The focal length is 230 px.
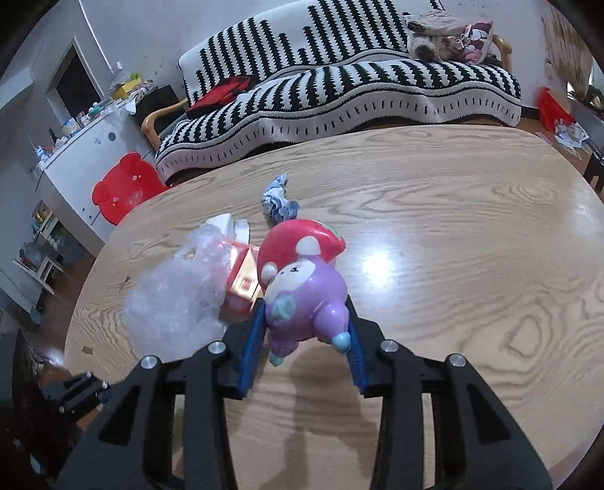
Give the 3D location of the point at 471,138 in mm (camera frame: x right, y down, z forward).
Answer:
(290, -187, 287)

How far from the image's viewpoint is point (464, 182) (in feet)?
0.776

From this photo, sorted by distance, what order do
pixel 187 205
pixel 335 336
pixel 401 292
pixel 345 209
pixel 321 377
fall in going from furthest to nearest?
pixel 187 205 > pixel 345 209 > pixel 401 292 > pixel 321 377 > pixel 335 336

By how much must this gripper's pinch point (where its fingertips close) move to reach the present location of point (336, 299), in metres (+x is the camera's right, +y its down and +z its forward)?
(0.014, -0.013, -0.029)

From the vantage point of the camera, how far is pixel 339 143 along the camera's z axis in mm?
378

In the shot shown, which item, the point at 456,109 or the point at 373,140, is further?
the point at 456,109

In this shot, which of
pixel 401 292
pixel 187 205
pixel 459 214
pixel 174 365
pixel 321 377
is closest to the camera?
pixel 174 365

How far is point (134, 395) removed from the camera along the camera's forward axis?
49 millimetres

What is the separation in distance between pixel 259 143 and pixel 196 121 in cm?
36.9

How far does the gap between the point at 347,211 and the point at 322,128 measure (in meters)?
0.579

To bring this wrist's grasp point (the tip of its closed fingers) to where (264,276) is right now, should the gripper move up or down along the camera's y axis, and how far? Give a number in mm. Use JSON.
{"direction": "up", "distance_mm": 19}

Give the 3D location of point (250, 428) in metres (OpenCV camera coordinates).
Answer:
(-0.045, 0.156, 0.149)

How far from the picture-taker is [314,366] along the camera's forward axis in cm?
17.3

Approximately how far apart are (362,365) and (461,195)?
0.832ft

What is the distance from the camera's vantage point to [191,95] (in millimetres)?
1080

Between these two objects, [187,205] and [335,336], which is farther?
[187,205]

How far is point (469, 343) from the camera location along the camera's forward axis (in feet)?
0.451

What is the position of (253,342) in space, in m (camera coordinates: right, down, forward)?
(-0.020, 0.039, 0.086)

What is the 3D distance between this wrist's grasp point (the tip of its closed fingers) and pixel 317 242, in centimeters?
4.1

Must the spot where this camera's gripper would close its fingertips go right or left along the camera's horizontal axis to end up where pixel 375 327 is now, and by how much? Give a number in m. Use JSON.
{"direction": "right", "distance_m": 0.030}

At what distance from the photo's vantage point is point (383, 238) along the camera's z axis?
0.229 metres

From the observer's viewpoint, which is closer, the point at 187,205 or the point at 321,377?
the point at 321,377

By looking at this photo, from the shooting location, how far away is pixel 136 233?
449 millimetres

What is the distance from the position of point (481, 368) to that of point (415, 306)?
0.270 feet

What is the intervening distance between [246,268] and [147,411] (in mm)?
161

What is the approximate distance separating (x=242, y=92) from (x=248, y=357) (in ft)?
3.771

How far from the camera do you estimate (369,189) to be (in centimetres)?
28.1
